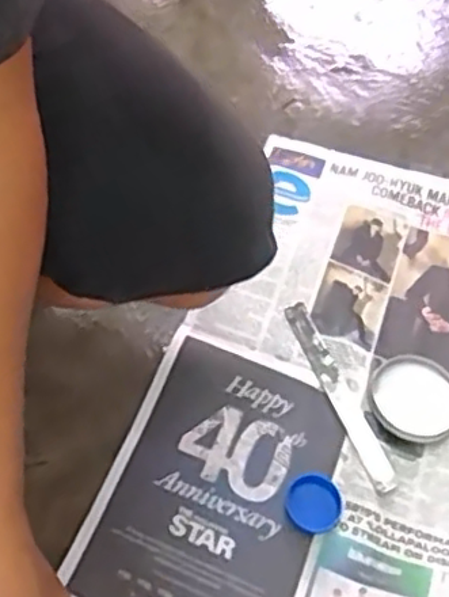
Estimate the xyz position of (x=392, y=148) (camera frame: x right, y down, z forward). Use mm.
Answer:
(198, -178, 892)

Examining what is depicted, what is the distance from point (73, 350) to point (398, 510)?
1.036ft

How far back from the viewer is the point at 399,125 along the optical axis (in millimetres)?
907

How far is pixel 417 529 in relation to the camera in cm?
64.2

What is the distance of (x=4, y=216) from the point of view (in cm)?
37.6

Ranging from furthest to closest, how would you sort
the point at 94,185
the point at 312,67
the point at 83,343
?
1. the point at 312,67
2. the point at 83,343
3. the point at 94,185

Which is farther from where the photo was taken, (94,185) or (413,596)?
(413,596)

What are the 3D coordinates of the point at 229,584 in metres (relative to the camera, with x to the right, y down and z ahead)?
(0.003, 0.219, 0.617)

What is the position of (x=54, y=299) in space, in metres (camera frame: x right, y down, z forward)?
(-0.110, 0.000, 0.489)

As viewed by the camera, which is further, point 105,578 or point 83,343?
point 83,343

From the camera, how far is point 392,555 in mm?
631

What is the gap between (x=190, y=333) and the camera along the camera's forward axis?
2.383 feet

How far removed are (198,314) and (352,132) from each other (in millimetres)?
333

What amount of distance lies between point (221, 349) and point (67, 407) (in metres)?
0.151

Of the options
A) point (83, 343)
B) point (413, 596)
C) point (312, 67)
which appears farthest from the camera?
point (312, 67)

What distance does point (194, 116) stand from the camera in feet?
1.550

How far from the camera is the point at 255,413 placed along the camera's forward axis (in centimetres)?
68.6

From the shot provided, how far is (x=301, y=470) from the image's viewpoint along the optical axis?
662mm

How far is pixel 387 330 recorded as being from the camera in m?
0.742

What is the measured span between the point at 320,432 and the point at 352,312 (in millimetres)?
127

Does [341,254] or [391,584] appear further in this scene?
[341,254]

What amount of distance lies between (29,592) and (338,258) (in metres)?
0.446

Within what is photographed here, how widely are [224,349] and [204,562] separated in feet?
0.611
